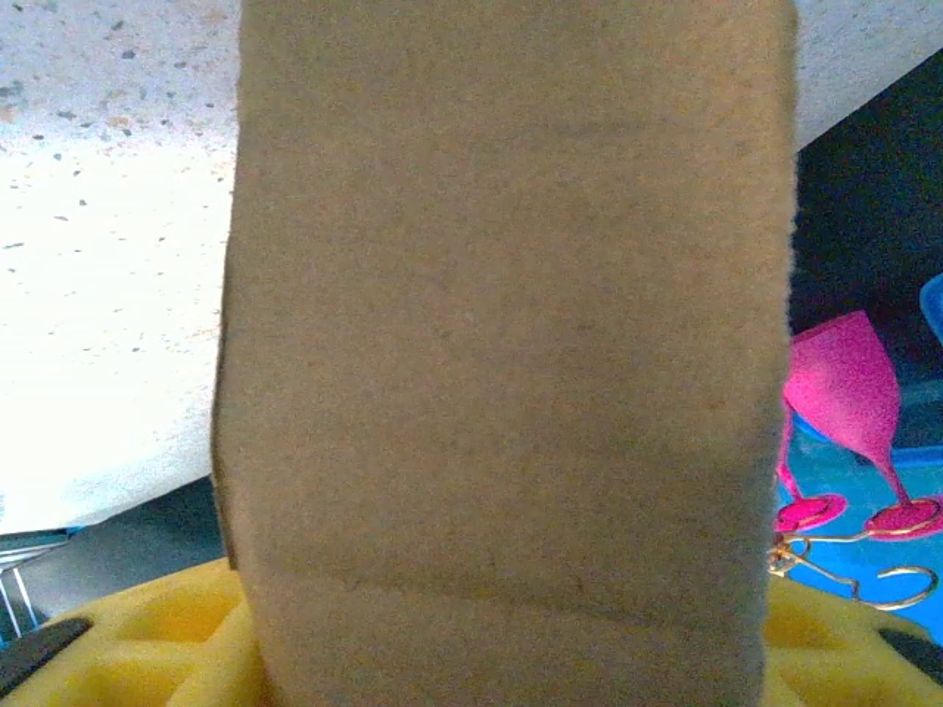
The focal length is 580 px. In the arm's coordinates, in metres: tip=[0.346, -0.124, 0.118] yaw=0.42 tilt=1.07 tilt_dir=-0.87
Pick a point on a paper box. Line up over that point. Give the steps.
Paper box: pixel (501, 339)
Where the gripper would land: (208, 8)
Gap right in the image ~ 0.017 m
Gap up in the image ~ 0.041 m, after correcting for the viewing angle (in raw pixels, the point is below the landing spot)
Image right, in the arm's axes = (cos(yaw), sin(yaw)) = (cos(0.42), sin(0.42)) = (0.913, 0.408)
Image up, in the arm's axes = (-sin(yaw), cos(yaw)) = (-0.408, 0.913)
Move = gap right * image right + gap up * image up = 0.017 * (0.913, 0.408) + 0.041 * (-0.408, 0.913) = (-0.001, 0.044) m
Goal = tip + move = (0.346, -0.124) + (-0.001, 0.044) = (0.345, -0.080) m
Length of the move = sqrt((-0.001)**2 + 0.044**2) = 0.044 m
Already lined up (within 0.02 m)? 0.044 >= 0.02, so no
